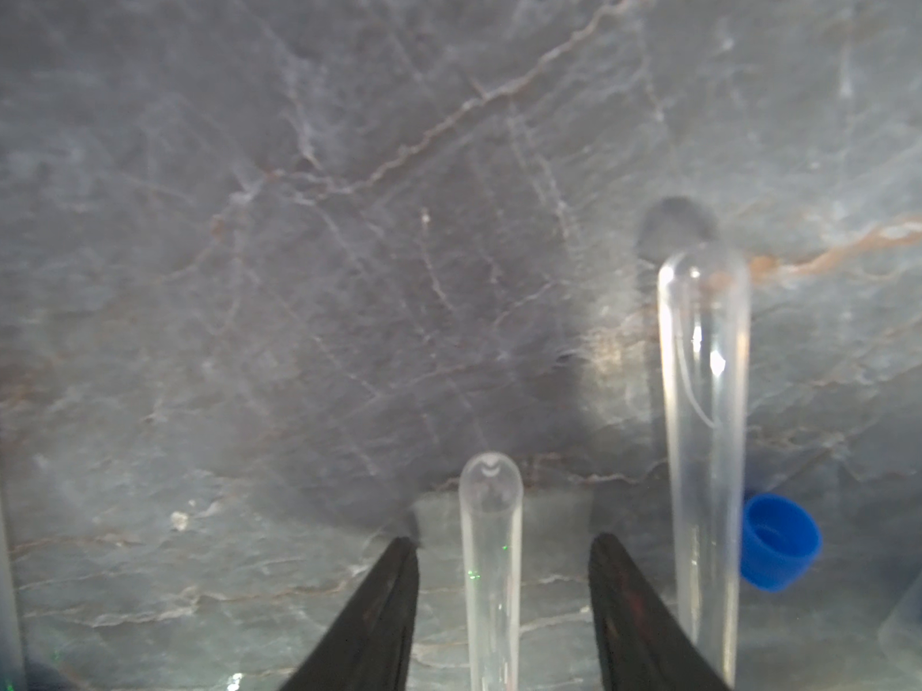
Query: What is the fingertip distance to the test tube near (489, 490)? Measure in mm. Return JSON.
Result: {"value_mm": 18}
